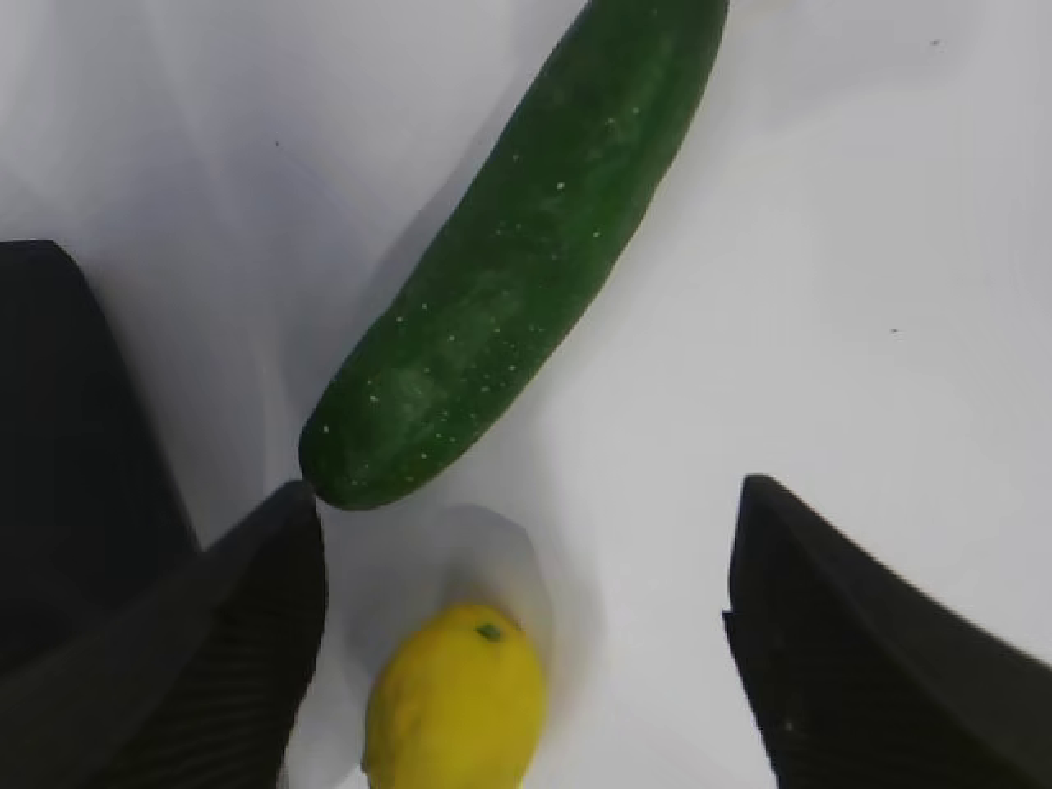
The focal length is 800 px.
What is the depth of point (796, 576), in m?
0.095
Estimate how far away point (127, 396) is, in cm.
27.6
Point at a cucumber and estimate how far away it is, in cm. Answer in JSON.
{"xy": [538, 230], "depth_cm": 18.6}
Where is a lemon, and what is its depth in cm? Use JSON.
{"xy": [454, 715], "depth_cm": 21.4}
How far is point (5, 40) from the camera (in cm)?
30.6
